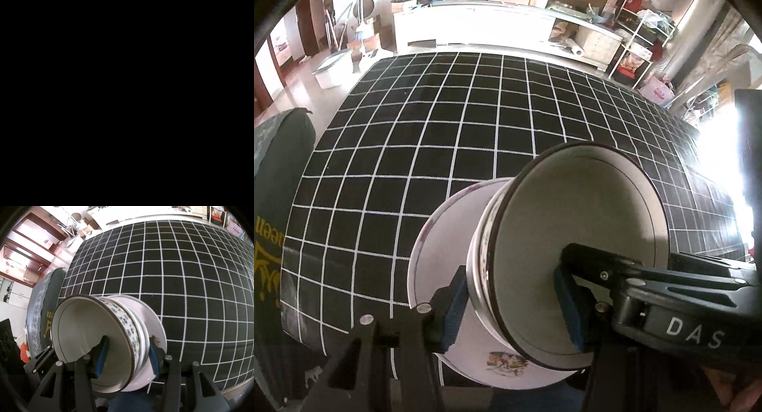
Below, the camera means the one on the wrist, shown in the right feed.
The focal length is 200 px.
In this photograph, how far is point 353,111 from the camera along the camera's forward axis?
0.804ft

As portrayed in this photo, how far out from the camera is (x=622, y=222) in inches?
4.56

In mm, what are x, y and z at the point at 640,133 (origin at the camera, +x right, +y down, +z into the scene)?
(277, -156, 343)

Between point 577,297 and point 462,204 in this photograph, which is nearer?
point 577,297

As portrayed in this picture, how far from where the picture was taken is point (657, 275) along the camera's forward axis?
64 millimetres

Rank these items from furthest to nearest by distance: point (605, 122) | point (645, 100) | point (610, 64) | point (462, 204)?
1. point (610, 64)
2. point (645, 100)
3. point (605, 122)
4. point (462, 204)

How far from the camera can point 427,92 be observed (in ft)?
0.920

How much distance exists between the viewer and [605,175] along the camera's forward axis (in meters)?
0.108

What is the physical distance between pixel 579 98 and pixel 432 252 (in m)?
0.374

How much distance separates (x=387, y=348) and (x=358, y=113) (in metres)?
0.347

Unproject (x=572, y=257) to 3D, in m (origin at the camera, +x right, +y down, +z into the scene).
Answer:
(0.037, 0.030, 0.110)

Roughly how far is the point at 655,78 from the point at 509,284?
206.1 cm

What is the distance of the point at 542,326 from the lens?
96 mm

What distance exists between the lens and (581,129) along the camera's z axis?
299mm

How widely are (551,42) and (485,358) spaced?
181.5cm

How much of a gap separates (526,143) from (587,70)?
1.584 meters

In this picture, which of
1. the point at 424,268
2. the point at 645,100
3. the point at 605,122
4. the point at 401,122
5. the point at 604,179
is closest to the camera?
the point at 604,179

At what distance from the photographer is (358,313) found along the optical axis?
0.476 feet

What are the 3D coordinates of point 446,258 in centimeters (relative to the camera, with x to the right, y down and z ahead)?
(-4.6, 3.9, 14.3)

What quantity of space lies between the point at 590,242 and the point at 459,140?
20.4 cm

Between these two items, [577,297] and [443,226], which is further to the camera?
[443,226]

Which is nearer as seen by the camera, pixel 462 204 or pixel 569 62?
pixel 462 204

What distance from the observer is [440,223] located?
15.1 centimetres
